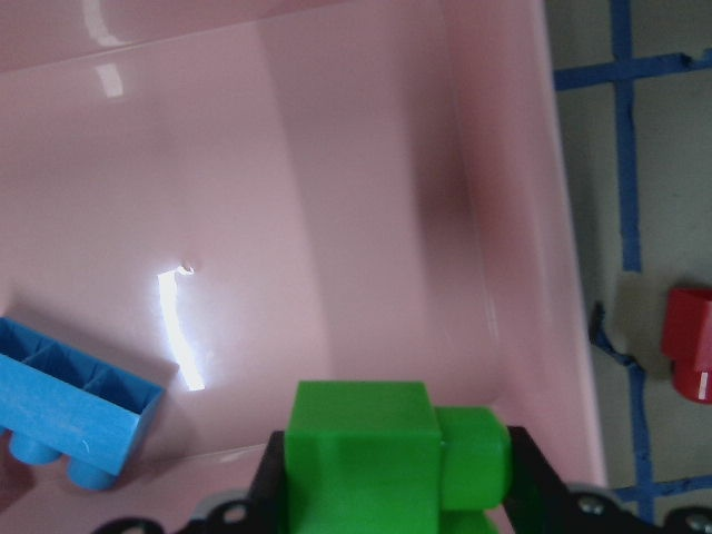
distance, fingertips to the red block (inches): 7.2
